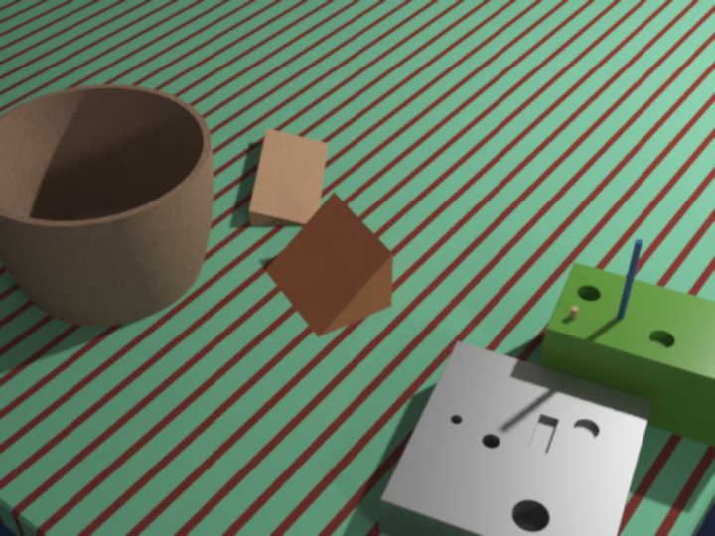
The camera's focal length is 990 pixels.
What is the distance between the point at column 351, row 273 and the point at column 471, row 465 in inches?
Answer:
6.7 inches
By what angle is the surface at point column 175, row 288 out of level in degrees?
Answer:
75 degrees
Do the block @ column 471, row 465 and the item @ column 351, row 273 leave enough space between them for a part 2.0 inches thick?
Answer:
Yes
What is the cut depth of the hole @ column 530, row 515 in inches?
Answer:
0.7 inches
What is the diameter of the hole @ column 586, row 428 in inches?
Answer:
0.6 inches
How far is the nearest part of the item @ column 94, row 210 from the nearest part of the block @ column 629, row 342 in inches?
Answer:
9.1 inches
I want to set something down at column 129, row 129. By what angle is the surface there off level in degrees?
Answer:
85 degrees
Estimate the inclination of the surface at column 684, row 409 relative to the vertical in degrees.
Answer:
0 degrees
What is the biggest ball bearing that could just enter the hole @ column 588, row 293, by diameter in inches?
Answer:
0.6 inches
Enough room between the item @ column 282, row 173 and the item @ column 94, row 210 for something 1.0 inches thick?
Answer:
Yes
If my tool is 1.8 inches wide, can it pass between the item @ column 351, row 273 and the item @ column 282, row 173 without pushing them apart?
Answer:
No
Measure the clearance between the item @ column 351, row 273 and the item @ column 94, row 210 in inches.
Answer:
1.7 inches
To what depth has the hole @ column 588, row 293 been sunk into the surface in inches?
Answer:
0.4 inches
